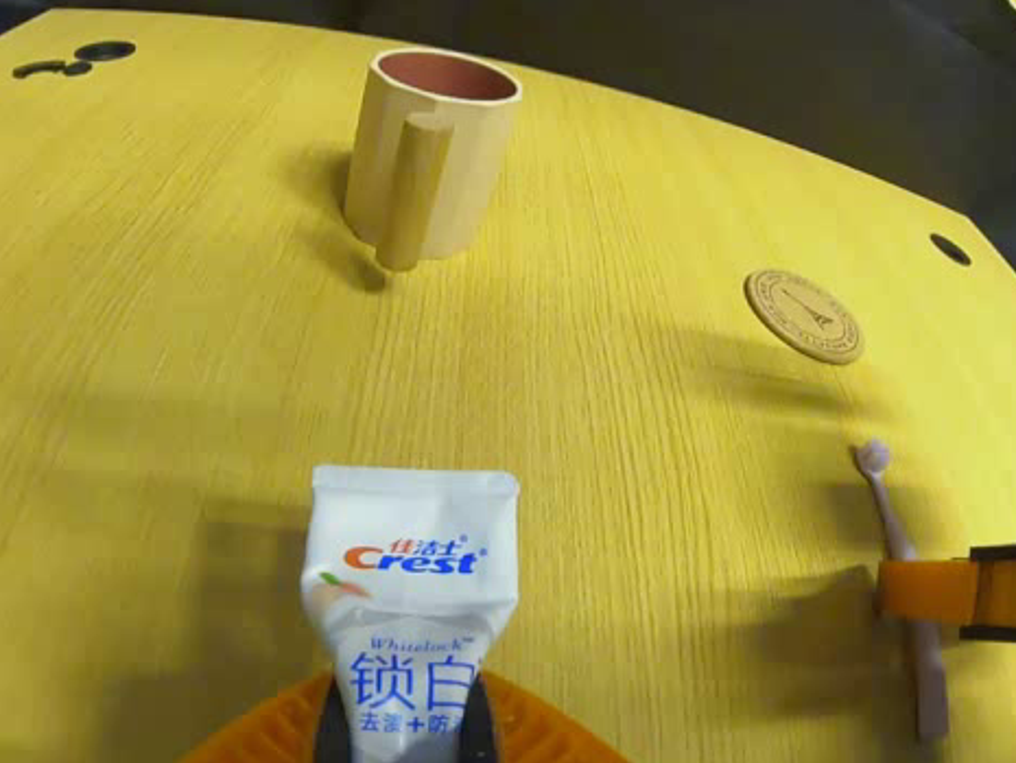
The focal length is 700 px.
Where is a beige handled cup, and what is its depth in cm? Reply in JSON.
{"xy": [422, 230], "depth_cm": 30.5}
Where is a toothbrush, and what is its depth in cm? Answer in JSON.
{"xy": [868, 455], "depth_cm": 30.9}
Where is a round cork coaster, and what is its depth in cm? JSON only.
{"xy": [800, 313], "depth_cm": 39.4}
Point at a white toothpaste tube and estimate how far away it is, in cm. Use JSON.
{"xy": [411, 525], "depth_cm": 14.4}
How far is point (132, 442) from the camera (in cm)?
24.6
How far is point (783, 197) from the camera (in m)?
0.52
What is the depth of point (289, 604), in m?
0.21
